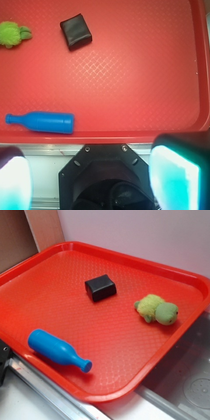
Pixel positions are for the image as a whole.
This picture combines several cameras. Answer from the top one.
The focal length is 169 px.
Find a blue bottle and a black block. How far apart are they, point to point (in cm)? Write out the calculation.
Blue bottle: pixel (41, 123), depth: about 25.7 cm
Black block: pixel (76, 31), depth: about 26.4 cm
Difference in the image plane: about 15.4 cm
Depth difference = 26.4 - 25.7 = 0.7 cm
Distance = sqrt(difference in the image plane^2 + depth difference^2) = sqrt(15.4^2 + 0.7^2) = 15.4 cm
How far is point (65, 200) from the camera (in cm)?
26.2
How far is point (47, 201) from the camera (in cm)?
27.6
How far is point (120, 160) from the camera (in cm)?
26.3
